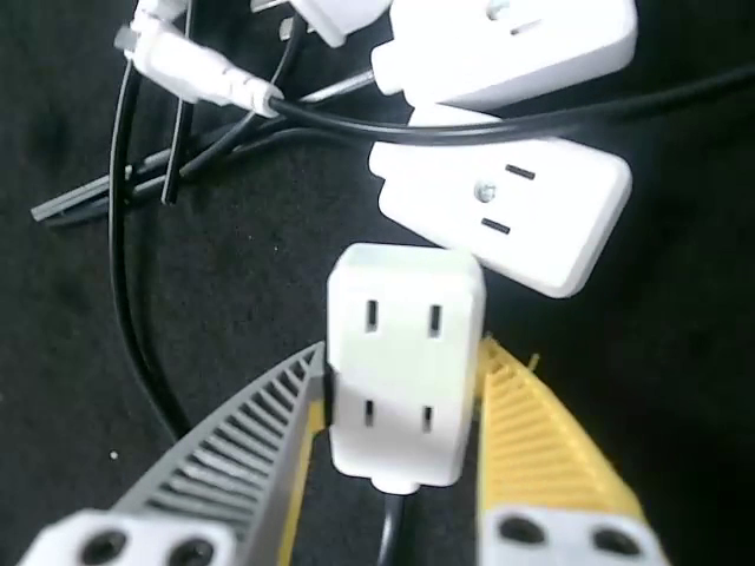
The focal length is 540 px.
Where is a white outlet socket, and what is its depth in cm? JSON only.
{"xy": [407, 367], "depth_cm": 11.2}
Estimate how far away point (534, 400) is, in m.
0.105
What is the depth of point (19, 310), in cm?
20.2
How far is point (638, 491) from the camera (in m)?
0.129
